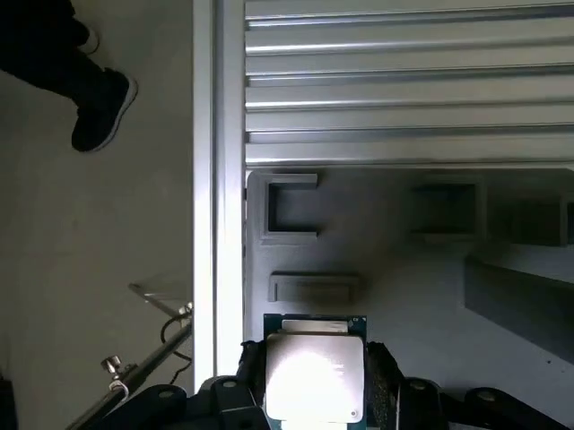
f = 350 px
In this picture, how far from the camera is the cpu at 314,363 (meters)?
0.146 m

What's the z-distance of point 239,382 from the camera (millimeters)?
110 mm

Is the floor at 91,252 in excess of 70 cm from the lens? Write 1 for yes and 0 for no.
1

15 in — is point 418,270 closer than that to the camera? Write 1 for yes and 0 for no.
1

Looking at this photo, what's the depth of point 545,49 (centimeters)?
23.6 cm

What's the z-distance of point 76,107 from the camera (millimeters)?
1173 mm

